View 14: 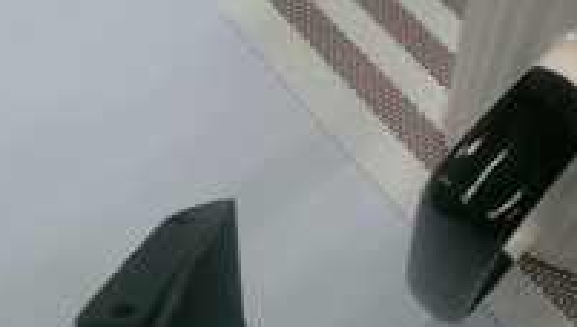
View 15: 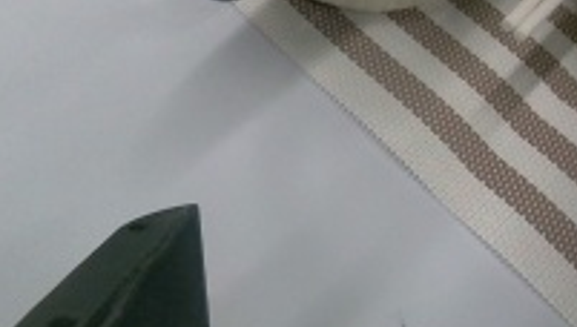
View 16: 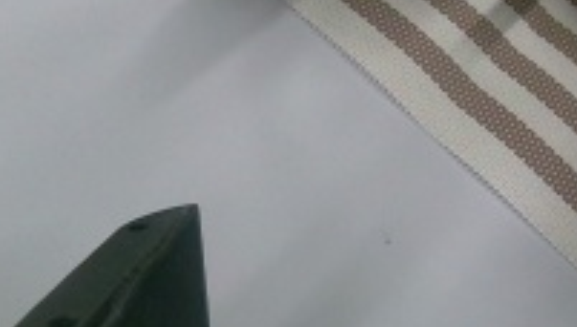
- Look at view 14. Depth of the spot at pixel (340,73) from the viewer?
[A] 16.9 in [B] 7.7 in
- B
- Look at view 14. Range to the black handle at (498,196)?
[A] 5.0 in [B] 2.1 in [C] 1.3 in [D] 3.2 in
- D
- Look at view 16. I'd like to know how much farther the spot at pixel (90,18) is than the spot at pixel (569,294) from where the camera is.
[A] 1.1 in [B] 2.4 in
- A
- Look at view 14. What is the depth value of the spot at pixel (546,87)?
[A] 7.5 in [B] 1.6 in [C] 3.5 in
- C
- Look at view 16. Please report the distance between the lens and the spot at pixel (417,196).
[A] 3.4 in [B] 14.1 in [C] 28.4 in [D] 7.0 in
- D
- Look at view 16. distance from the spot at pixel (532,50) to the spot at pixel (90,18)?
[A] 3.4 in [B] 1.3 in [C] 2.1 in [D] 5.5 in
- D
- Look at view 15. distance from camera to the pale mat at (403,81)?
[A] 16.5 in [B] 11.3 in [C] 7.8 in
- C
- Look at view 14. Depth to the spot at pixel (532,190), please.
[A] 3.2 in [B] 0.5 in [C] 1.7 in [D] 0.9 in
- A
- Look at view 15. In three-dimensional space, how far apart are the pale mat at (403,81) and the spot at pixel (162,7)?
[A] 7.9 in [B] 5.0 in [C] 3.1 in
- C
